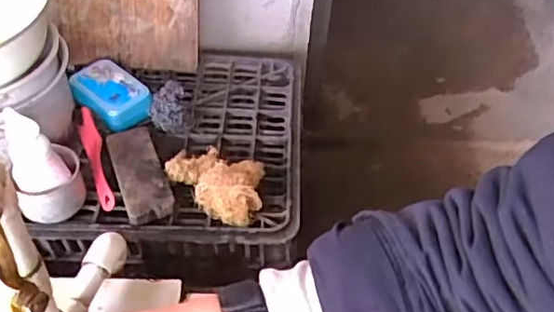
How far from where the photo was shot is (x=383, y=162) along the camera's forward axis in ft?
4.02

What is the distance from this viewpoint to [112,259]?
2.037 ft

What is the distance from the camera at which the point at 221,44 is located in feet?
3.53

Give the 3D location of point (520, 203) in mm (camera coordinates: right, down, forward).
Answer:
(113, 22, 274)

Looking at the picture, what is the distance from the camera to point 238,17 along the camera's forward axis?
1.03 meters

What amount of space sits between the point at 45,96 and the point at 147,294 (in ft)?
0.89

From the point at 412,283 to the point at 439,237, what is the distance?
2.9 cm

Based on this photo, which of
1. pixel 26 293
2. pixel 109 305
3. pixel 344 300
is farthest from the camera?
pixel 109 305

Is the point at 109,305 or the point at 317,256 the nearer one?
the point at 317,256

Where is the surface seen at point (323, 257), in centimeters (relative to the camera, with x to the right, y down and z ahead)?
(2.5, 5.4, 31.2)

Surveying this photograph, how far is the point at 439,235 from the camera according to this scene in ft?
1.00

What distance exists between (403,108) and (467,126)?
142 millimetres

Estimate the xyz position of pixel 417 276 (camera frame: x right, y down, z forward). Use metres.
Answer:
(0.070, 0.060, 0.295)

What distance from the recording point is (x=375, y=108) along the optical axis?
1296 millimetres

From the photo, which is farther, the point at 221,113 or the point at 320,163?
the point at 320,163

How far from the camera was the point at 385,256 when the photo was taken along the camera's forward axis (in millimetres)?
303

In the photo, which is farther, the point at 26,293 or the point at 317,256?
the point at 26,293

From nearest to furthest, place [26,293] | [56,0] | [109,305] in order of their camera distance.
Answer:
[26,293] < [109,305] < [56,0]

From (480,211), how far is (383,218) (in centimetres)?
5.4

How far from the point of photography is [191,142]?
822 millimetres

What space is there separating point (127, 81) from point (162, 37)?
0.10 metres

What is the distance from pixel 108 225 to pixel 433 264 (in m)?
0.50

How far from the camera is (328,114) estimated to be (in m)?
1.30
